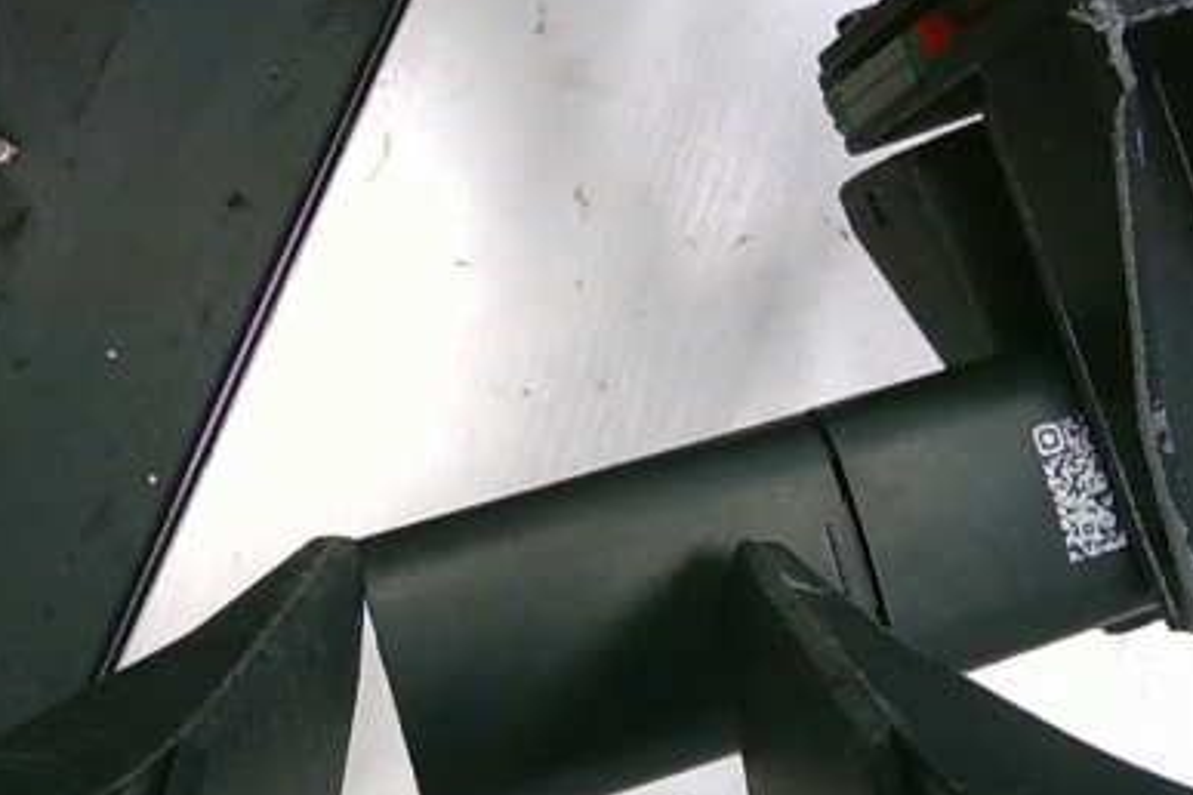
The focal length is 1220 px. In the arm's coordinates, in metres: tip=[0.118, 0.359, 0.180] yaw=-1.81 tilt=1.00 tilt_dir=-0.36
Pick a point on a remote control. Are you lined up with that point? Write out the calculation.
Remote control: pixel (602, 642)
Going straight down, the gripper lands at: (543, 577)
Offset right in the picture ≈ 0.007 m
Offset up in the picture ≈ -0.008 m
Picture right, in the arm's axes = (cos(yaw), sin(yaw)) = (cos(-1.81), sin(-1.81)) = (-0.237, -0.972)
Picture up, in the arm's axes = (-sin(yaw), cos(yaw)) = (0.972, -0.237)
Move = offset right × picture right + offset up × picture up = 0.007 × (-0.237, -0.972) + (-0.008) × (0.972, -0.237) = (-0.009, -0.005) m
Target = tip + move = (0.118, 0.359) + (-0.009, -0.005) = (0.109, 0.354) m
Length of the move = √((-0.009)² + (-0.005)²) = 0.010 m
Lined up (within 0.02 m)? 0.010 < 0.02, so yes
